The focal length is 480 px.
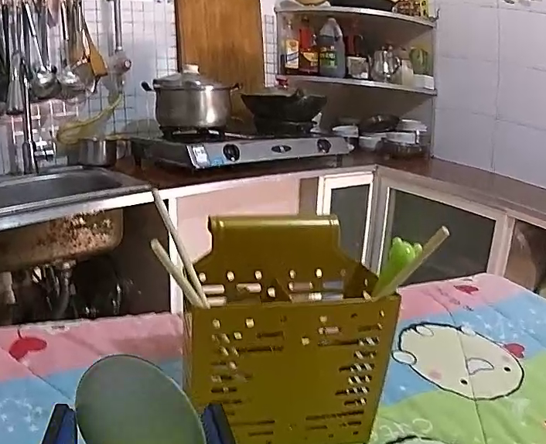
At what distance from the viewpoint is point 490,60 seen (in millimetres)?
1920

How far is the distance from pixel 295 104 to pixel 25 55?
91.0 cm

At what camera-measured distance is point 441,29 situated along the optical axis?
80.96 inches

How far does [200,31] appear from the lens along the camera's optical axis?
180.5 cm

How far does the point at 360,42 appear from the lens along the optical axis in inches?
84.04

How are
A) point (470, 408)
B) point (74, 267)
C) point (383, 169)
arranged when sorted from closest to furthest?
point (470, 408) < point (74, 267) < point (383, 169)

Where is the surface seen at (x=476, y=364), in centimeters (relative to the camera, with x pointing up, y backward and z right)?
(-14.1, -47.5, 23.0)

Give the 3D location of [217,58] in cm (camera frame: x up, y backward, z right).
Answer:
(67.3, -188.5, -19.3)

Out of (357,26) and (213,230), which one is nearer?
(213,230)

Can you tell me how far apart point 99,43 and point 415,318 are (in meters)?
1.424

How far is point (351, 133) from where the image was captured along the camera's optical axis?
2245 millimetres

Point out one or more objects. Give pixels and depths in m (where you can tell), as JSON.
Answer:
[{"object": "yellow perforated utensil caddy", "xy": [293, 366], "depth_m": 0.325}, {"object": "grey-green spoon", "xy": [140, 431], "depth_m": 0.102}, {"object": "sink", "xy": [35, 194]}]

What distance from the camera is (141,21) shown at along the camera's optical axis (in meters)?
1.632

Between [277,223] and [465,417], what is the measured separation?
0.821 feet

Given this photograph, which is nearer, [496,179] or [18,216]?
[18,216]

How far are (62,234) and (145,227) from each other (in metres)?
0.250

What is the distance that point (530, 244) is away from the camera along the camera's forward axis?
1469 mm

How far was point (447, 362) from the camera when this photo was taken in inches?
18.85
